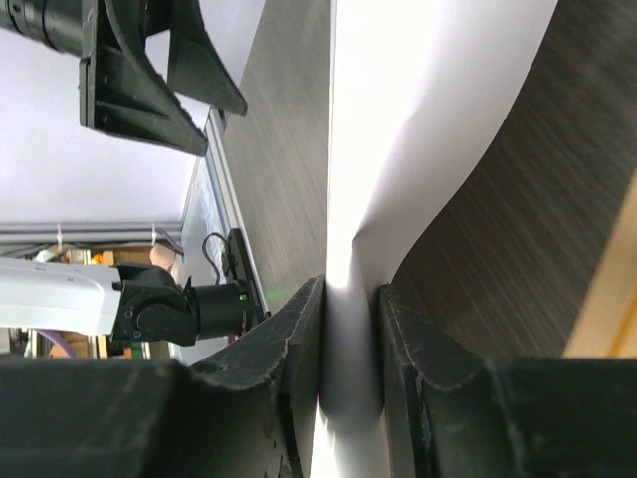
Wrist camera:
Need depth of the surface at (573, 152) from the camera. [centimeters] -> 17.6
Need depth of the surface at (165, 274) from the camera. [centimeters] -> 48.8
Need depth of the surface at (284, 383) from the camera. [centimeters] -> 7.3
